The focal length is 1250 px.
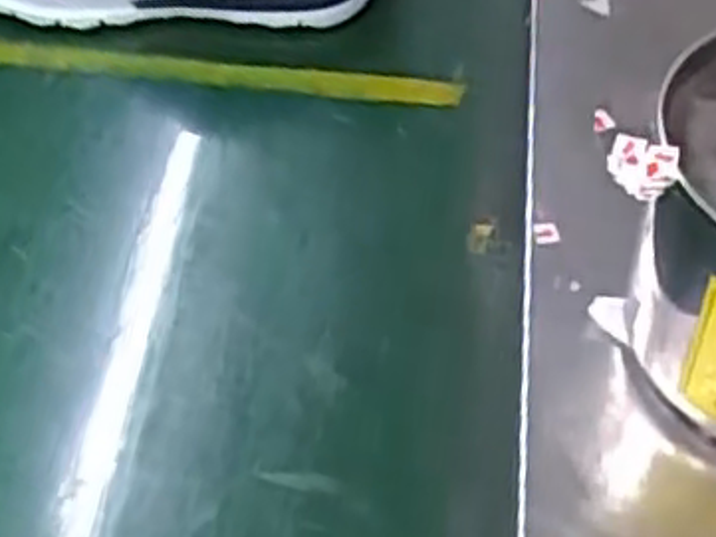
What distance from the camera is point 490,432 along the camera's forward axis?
21.32 inches

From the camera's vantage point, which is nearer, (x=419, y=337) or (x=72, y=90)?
(x=419, y=337)

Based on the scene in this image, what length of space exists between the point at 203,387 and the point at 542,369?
14.6 centimetres

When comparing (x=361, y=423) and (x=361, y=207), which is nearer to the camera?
(x=361, y=423)

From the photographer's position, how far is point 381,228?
0.608m

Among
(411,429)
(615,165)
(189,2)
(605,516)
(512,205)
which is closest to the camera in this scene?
(615,165)

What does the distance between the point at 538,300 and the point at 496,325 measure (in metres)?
0.041

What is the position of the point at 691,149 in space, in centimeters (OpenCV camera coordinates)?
(12.1, -4.3, 46.1)

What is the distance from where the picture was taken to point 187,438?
0.533 m

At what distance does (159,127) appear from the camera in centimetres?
64.3

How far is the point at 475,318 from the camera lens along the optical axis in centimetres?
58.3

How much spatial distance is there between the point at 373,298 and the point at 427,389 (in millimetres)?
54

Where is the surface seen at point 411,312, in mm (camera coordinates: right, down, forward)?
(25, 20, 582)

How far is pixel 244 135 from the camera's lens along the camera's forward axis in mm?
644

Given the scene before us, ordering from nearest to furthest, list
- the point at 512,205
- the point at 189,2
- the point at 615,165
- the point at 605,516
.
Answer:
the point at 615,165 → the point at 605,516 → the point at 512,205 → the point at 189,2

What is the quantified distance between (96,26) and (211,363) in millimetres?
234

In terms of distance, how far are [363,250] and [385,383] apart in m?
0.077

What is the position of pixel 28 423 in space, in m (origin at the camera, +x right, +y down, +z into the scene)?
(-0.143, 0.067, 0.540)

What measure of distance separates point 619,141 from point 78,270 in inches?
10.85

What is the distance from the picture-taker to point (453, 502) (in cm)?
51.8

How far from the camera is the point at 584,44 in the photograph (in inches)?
25.61

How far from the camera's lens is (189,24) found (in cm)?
68.9
